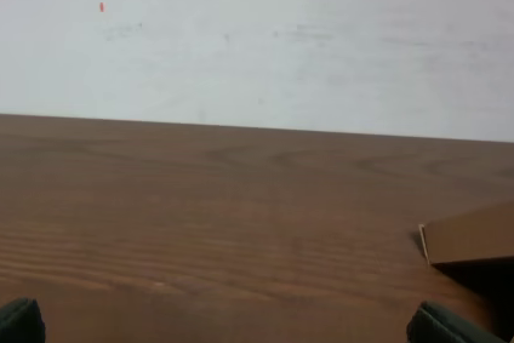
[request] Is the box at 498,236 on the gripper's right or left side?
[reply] right
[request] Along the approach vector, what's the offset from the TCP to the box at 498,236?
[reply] around 16.5 centimeters
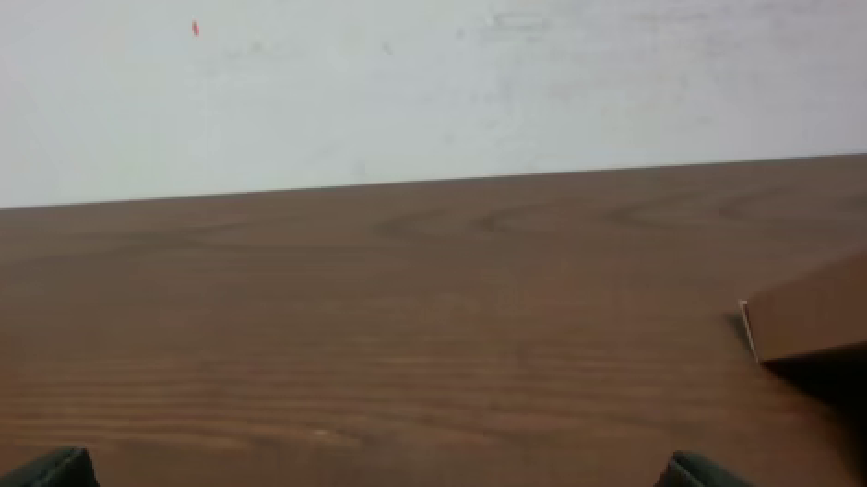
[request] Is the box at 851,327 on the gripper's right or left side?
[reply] right
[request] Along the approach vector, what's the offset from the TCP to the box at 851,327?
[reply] around 15.6 centimeters
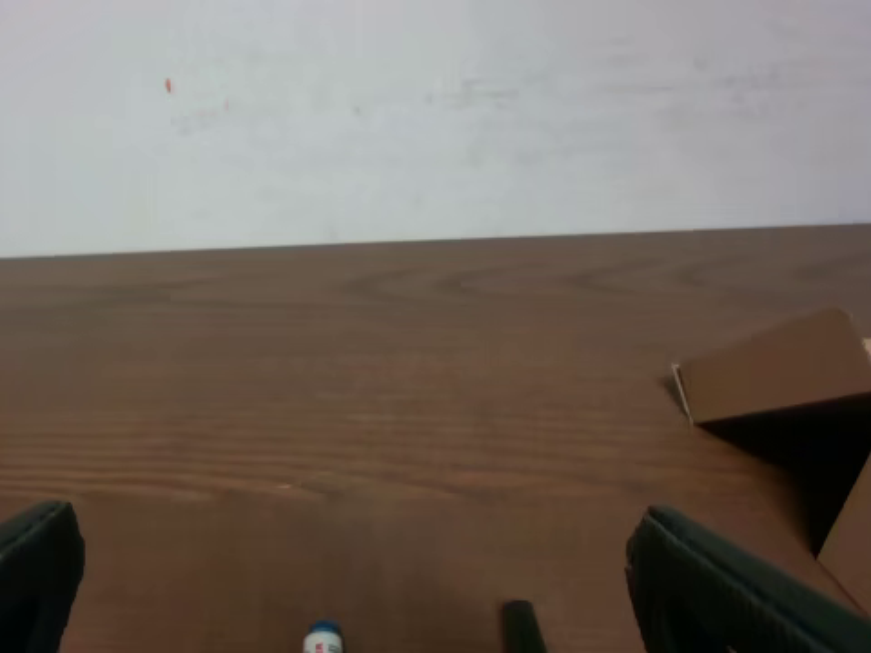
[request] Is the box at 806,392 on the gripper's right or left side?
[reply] right
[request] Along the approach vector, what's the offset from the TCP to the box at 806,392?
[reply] around 15.5 centimeters
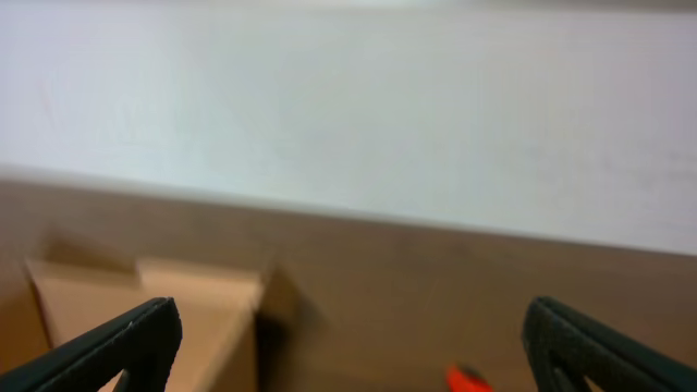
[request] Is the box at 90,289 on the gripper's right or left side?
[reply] left
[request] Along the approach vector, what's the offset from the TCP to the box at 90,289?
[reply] around 15.0 centimeters
